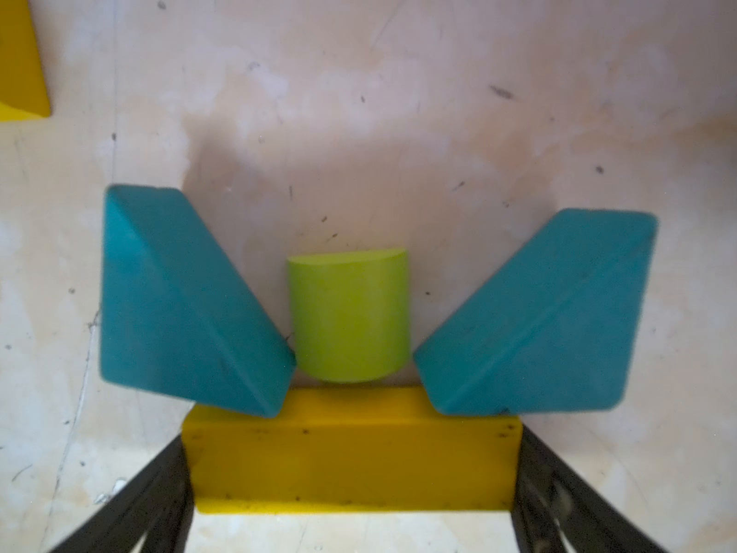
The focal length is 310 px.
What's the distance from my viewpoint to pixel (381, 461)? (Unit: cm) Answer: 8.3 centimetres
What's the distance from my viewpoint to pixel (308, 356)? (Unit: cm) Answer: 8.5 centimetres
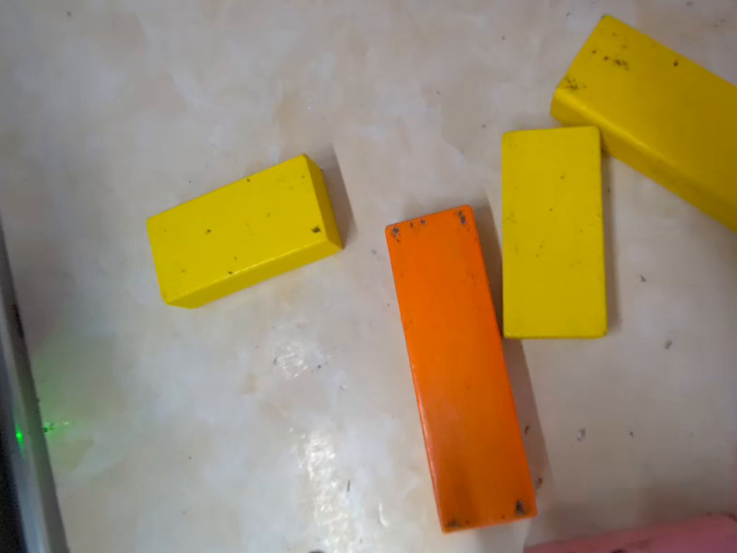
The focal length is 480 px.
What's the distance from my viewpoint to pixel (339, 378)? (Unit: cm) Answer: 16.8 centimetres
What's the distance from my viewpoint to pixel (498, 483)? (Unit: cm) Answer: 13.4 centimetres
